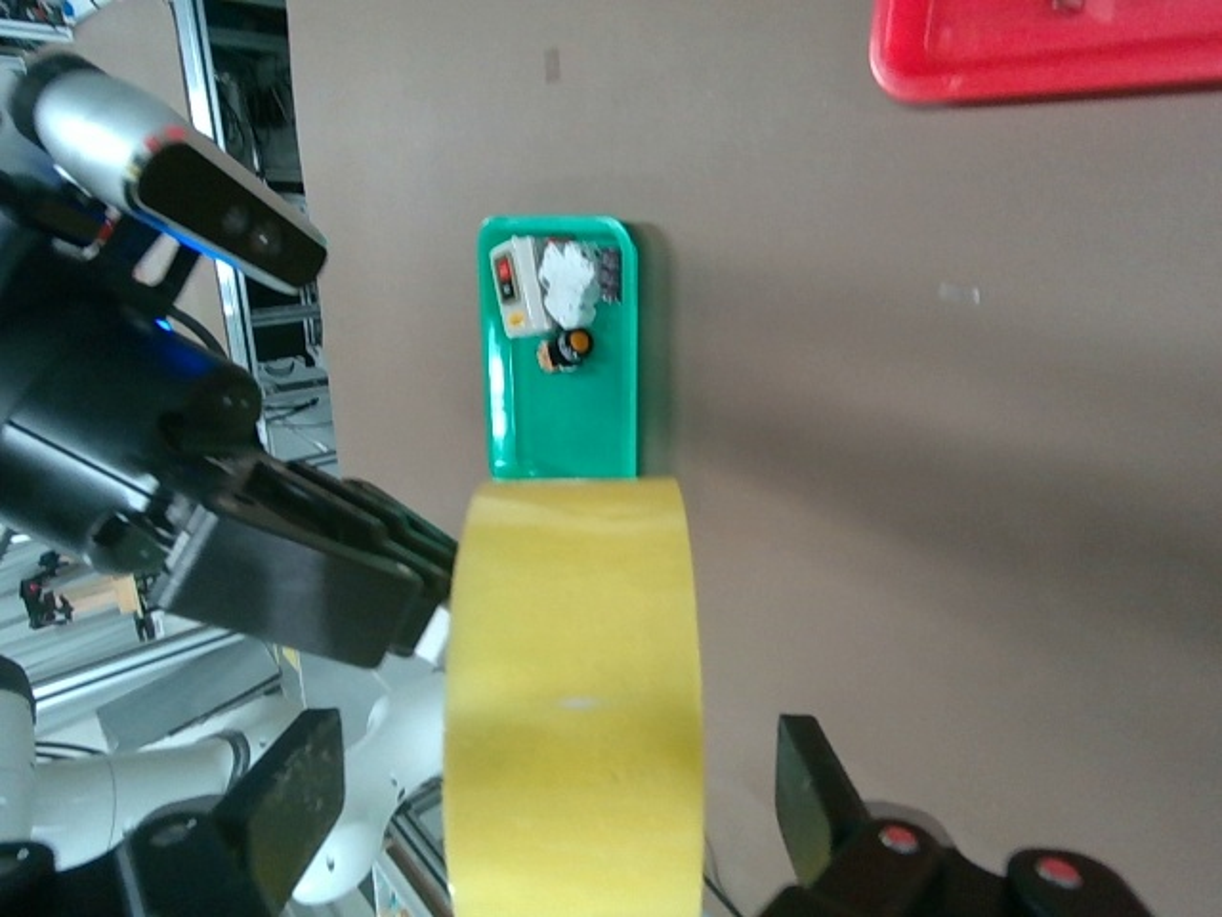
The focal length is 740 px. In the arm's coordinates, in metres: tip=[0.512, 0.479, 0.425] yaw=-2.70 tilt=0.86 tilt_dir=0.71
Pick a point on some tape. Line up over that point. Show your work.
Tape: at (573, 690)
Going straight down, the gripper lands at: (567, 730)
Error right in the picture ≈ 0.014 m
Error up in the picture ≈ 0.022 m
Picture right, in the arm's axes = (cos(yaw), sin(yaw)) = (cos(-2.70), sin(-2.70)) = (-0.904, -0.427)
Picture up, in the arm's axes = (-sin(yaw), cos(yaw)) = (0.427, -0.904)
Move = error right × picture right + error up × picture up = 0.014 × (-0.904, -0.427) + 0.022 × (0.427, -0.904) = (-0.003, -0.026) m
New position = tip + move = (0.512, 0.479) + (-0.003, -0.026) = (0.509, 0.453) m
Distance to move = √((-0.003)² + (-0.026)²) = 0.026 m
Lined up to begin with (within 0.02 m)? 0.026 ≥ 0.02, so no
